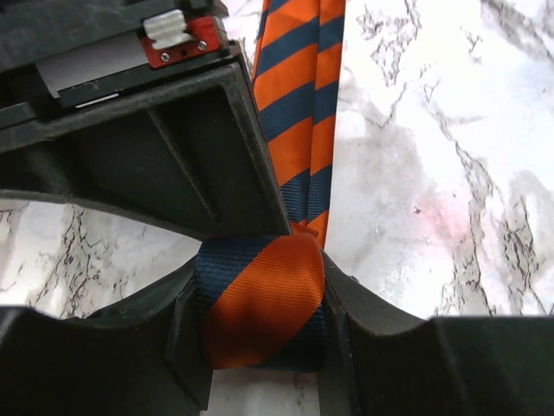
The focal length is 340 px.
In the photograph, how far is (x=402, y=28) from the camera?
0.719ft

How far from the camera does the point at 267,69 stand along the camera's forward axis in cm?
19.3

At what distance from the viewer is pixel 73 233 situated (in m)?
0.165

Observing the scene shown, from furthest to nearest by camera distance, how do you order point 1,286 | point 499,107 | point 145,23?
point 499,107
point 1,286
point 145,23

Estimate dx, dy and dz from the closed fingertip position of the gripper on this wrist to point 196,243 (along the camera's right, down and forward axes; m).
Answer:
(-0.032, -0.004, 0.010)

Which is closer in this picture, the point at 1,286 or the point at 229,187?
the point at 229,187

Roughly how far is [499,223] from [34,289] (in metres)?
0.218

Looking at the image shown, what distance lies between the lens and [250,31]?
0.729ft

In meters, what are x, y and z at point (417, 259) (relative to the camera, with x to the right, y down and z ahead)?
(0.062, 0.021, 0.153)

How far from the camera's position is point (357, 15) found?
226 millimetres

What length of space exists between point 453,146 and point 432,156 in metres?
0.013

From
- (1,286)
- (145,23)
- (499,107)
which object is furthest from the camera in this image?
(499,107)

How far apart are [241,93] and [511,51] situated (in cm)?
20.6

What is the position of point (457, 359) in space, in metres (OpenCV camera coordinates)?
(0.017, 0.014, 0.033)

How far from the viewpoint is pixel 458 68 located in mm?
202

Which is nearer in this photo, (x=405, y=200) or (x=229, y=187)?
(x=229, y=187)

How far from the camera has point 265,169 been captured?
0.103 m

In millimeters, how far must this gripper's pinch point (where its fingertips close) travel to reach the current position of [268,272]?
51

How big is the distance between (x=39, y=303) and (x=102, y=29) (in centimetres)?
13.0

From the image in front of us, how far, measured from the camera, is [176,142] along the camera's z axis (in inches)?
3.91

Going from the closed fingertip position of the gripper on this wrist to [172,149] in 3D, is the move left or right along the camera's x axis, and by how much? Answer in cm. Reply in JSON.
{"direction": "left", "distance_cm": 2.5}

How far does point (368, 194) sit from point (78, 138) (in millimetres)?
125

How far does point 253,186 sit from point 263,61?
0.115 m

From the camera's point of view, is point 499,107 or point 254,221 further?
point 499,107

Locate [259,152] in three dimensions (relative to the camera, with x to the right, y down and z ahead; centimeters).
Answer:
(-0.6, -1.7, 9.9)

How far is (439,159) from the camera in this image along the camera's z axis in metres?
0.175

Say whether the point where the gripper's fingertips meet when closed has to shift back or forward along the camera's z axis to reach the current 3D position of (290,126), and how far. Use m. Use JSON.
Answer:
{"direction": "forward", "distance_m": 0.025}
